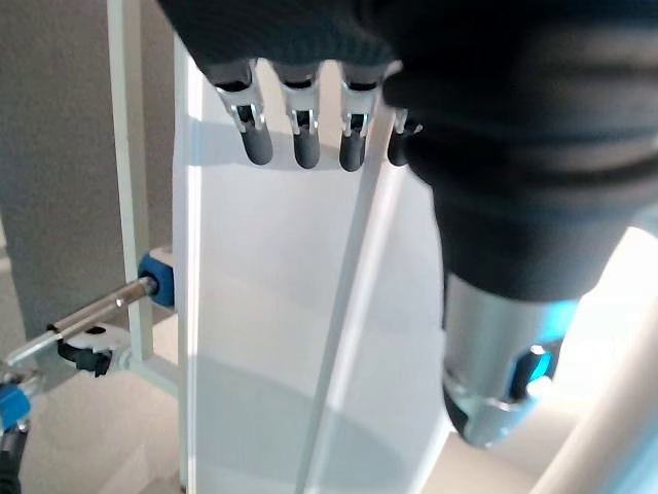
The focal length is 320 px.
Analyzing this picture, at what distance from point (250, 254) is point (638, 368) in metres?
0.216

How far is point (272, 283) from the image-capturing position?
226mm

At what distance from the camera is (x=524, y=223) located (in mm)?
46

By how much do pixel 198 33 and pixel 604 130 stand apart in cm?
8.0

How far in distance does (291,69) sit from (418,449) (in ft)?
0.734

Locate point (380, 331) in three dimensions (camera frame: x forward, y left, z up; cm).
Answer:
(20.6, -2.9, -4.2)

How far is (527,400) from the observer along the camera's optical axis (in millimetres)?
70

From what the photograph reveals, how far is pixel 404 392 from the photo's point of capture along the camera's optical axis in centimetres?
20.9

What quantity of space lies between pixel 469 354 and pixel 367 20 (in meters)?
0.065

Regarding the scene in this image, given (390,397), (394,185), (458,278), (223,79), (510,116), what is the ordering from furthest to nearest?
1. (390,397)
2. (394,185)
3. (223,79)
4. (458,278)
5. (510,116)

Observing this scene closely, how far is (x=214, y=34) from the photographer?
0.071 meters

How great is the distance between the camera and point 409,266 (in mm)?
186

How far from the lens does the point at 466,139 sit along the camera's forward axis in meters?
0.049

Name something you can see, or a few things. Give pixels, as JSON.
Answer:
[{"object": "metal crank shaft", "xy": [92, 314]}, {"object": "blue collar", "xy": [160, 285]}]

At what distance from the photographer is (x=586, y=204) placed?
0.047 m

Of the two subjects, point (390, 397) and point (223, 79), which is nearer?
point (223, 79)

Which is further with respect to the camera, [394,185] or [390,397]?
[390,397]

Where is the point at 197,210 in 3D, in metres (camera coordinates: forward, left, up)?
(0.226, 0.097, 0.039)
